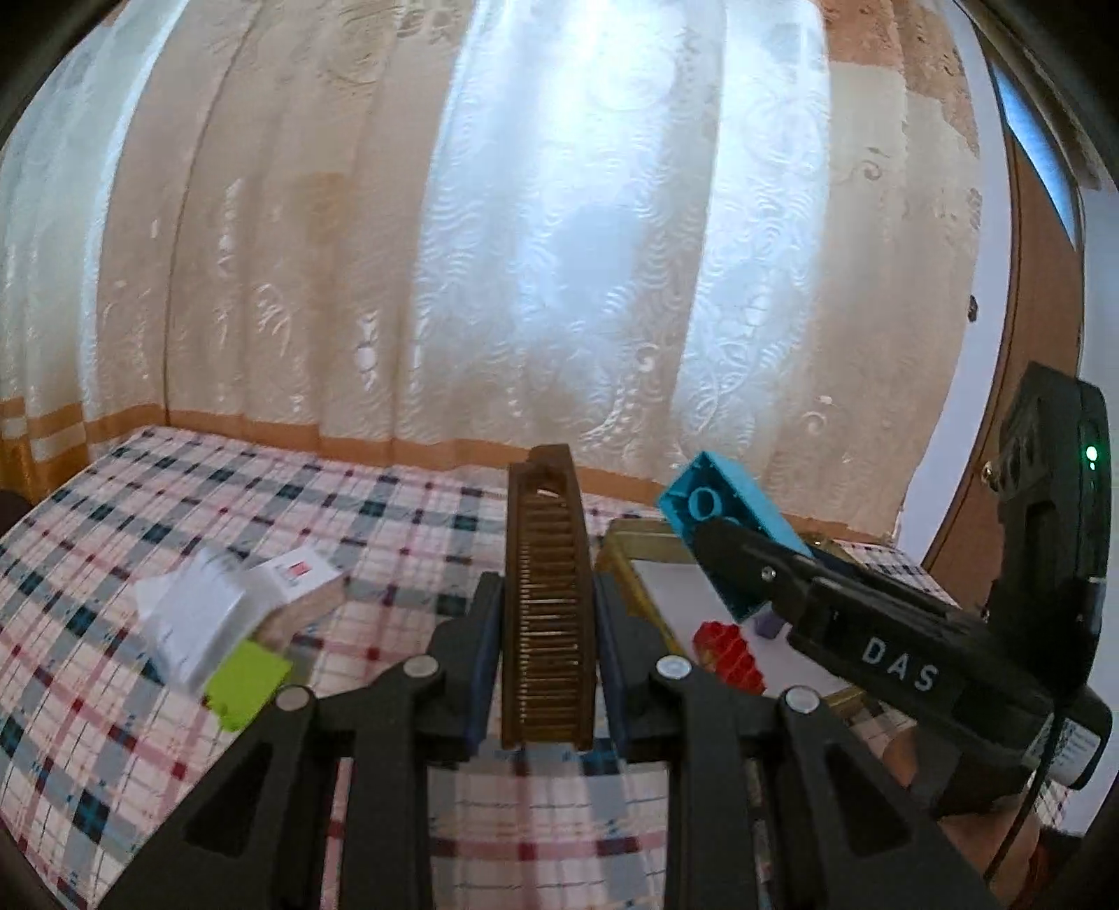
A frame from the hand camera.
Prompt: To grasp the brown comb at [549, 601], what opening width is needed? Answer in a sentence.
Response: Side to side, the width of the brown comb at [549, 601] is about 0.9 in.

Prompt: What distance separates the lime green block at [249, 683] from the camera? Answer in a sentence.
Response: The range from the camera to the lime green block at [249, 683] is 5.7 in.

